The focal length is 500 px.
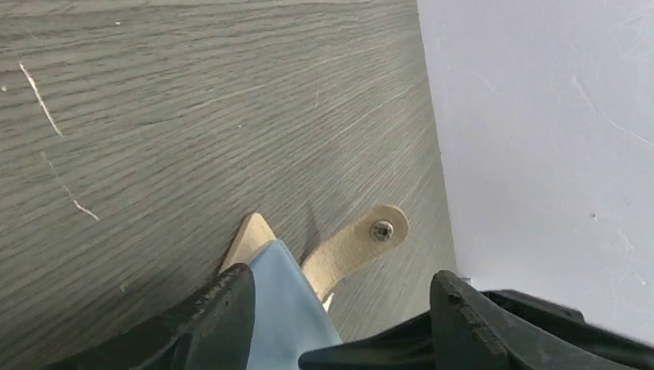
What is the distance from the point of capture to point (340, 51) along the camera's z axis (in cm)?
27.2

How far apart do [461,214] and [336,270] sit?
31.5 centimetres

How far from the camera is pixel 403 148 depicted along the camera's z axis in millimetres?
360

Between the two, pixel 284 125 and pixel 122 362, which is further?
pixel 284 125

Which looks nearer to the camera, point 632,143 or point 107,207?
point 107,207

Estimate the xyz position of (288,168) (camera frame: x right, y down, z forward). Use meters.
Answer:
(-0.016, -0.007, 0.209)

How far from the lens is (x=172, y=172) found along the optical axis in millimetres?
150

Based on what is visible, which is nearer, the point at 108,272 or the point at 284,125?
the point at 108,272

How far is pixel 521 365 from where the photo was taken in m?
0.07

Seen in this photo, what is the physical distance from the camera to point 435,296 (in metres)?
0.14

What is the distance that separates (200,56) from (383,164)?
173 mm

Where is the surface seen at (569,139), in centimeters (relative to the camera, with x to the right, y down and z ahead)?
(22.0, -4.2, 44.9)

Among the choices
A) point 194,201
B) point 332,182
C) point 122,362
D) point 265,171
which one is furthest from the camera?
point 332,182

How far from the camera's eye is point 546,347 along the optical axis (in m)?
0.08

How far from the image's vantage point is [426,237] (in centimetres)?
39.8

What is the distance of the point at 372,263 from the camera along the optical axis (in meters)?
0.29

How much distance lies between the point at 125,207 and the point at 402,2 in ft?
1.03

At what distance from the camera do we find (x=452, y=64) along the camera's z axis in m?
0.46

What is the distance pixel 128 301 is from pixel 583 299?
490mm

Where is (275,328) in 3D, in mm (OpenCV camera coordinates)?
(-19, 52, 181)

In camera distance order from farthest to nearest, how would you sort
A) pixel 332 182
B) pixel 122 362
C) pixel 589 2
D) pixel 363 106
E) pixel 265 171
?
pixel 589 2 > pixel 363 106 > pixel 332 182 > pixel 265 171 > pixel 122 362

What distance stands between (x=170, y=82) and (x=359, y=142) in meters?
0.15

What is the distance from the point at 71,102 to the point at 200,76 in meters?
0.05
